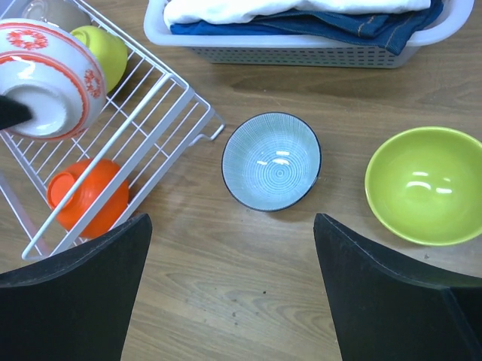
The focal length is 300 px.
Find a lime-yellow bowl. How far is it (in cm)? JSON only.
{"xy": [424, 174], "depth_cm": 30.0}
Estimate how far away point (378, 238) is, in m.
0.32
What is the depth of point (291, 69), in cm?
40.4
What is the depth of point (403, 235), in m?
0.26
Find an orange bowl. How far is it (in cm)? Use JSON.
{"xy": [106, 169], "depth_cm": 38.5}
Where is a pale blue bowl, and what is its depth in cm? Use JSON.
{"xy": [272, 156], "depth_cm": 36.0}
